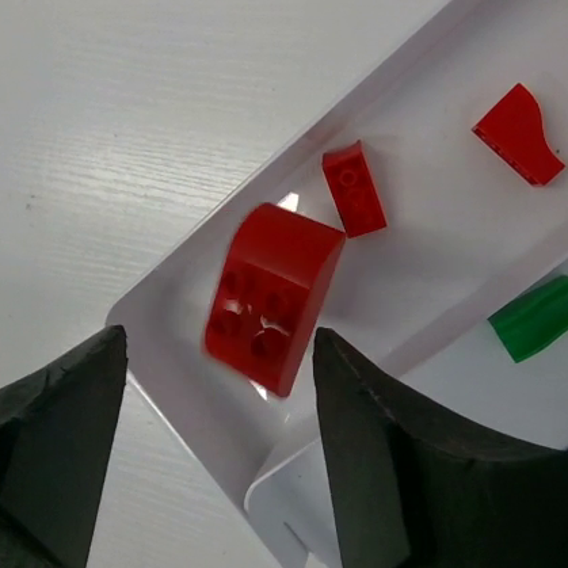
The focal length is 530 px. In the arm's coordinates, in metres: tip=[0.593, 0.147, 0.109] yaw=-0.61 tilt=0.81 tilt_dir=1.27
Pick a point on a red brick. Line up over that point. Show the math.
Red brick: at (274, 297)
Going straight down, the gripper lands at: (247, 321)
Gap right in the picture: about 0.009 m
Gap up in the picture: about 0.009 m
Picture right, in the arm's axes = (cos(yaw), sin(yaw)) = (cos(-0.61), sin(-0.61)) = (0.820, -0.573)
Picture up, in the arm's axes = (-sin(yaw), cos(yaw)) = (0.573, 0.820)
Move = gap right * picture right + gap up * picture up = 0.009 * (0.820, -0.573) + 0.009 * (0.573, 0.820) = (0.013, 0.002) m
New position = tip + move = (0.593, 0.147) + (0.013, 0.002) = (0.606, 0.149) m
Distance to move = sqrt(0.013^2 + 0.002^2) = 0.013 m
Lined up before moving (within 0.02 m)? 0.013 < 0.02, so yes
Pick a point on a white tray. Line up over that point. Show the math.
White tray: at (186, 399)
Going straight down, the gripper lands at: (247, 321)
Gap right in the picture: about -0.040 m
Gap up in the picture: about -0.045 m
Picture right, in the arm's axes = (cos(yaw), sin(yaw)) = (cos(-0.61), sin(-0.61)) = (0.820, -0.573)
Picture up, in the arm's axes = (-sin(yaw), cos(yaw)) = (0.573, 0.820)
Move = gap right * picture right + gap up * picture up = -0.040 * (0.820, -0.573) + (-0.045) * (0.573, 0.820) = (-0.059, -0.014) m
New position = tip + move = (0.593, 0.147) + (-0.059, -0.014) = (0.534, 0.133) m
Distance to move = sqrt((-0.059)^2 + (-0.014)^2) = 0.061 m
Lined up before moving (within 0.02 m)? 0.061 >= 0.02, so no
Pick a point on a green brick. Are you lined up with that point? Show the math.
Green brick: at (538, 317)
Going straight down, the gripper lands at: (247, 321)
Gap right in the picture: about 0.095 m
Gap up in the picture: about -0.002 m
Picture right, in the arm's axes = (cos(yaw), sin(yaw)) = (cos(-0.61), sin(-0.61)) = (0.820, -0.573)
Picture up, in the arm's axes = (-sin(yaw), cos(yaw)) = (0.573, 0.820)
Move = gap right * picture right + gap up * picture up = 0.095 * (0.820, -0.573) + (-0.002) * (0.573, 0.820) = (0.077, -0.056) m
New position = tip + move = (0.593, 0.147) + (0.077, -0.056) = (0.670, 0.091) m
Distance to move = sqrt(0.077^2 + (-0.056)^2) = 0.095 m
Lined up (within 0.02 m)? 0.095 >= 0.02, so no
